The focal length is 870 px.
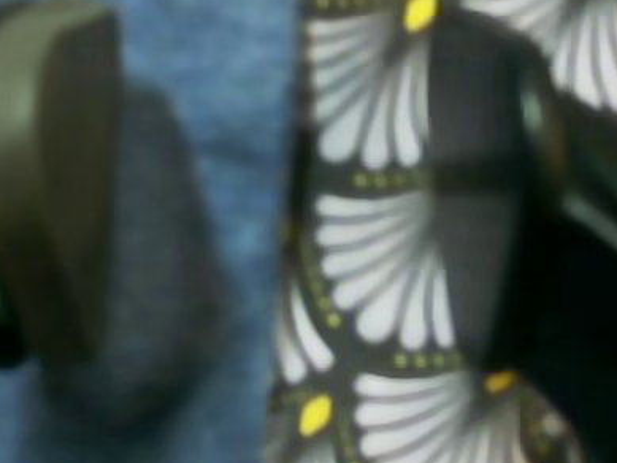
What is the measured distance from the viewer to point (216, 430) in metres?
0.13

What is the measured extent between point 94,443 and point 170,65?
2.16 inches

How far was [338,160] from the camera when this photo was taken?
126 mm

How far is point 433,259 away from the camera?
128mm

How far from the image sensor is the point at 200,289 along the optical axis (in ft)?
0.41

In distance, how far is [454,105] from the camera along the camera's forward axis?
0.10 m

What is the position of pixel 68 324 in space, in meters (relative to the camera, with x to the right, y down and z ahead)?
(-0.025, 0.009, 0.091)

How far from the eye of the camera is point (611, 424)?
8.3cm

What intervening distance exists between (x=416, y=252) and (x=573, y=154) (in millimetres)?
46

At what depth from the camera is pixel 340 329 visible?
12.8 cm

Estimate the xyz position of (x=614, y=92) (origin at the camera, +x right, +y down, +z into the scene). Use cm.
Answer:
(4.5, -2.1, 12.8)

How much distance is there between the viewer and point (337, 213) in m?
0.13

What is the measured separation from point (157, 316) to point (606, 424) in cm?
6.5

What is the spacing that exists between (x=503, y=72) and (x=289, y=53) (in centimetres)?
4.3

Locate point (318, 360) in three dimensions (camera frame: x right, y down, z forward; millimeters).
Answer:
(1, 18, 128)

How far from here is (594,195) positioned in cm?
8.1

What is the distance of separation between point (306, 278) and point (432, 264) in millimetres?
18
